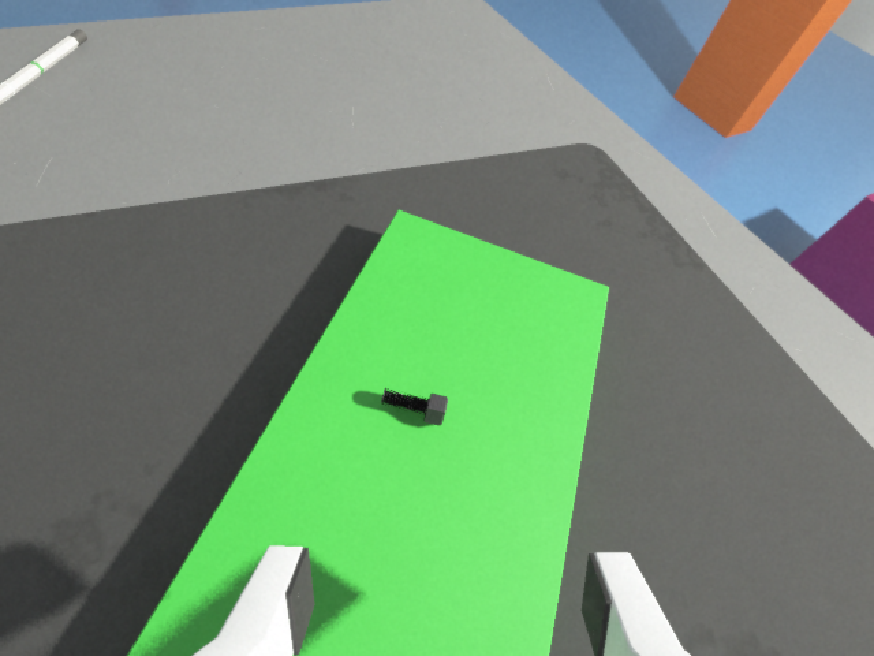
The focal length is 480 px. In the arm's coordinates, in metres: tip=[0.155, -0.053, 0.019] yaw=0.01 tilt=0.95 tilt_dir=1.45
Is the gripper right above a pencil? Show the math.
Pencil: at (41, 64)
Going straight down, the gripper lands at: (422, 598)
Error right in the picture ≈ -0.276 m
Error up in the picture ≈ 0.317 m
Picture right, in the arm's axes = (cos(yaw), sin(yaw)) = (cos(0.01), sin(0.01)) = (1.000, 0.010)
Picture up, in the arm's axes = (-sin(yaw), cos(yaw)) = (-0.010, 1.000)
Move = error right * picture right + error up * picture up = -0.276 * (1.000, 0.010) + 0.317 * (-0.010, 1.000) = (-0.279, 0.314) m
Target = tip + move = (0.155, -0.053) + (-0.279, 0.314) = (-0.124, 0.261) m
Distance to move = sqrt((-0.279)^2 + 0.314^2) = 0.420 m
Lined up (within 0.02 m)? 0.420 >= 0.02, so no
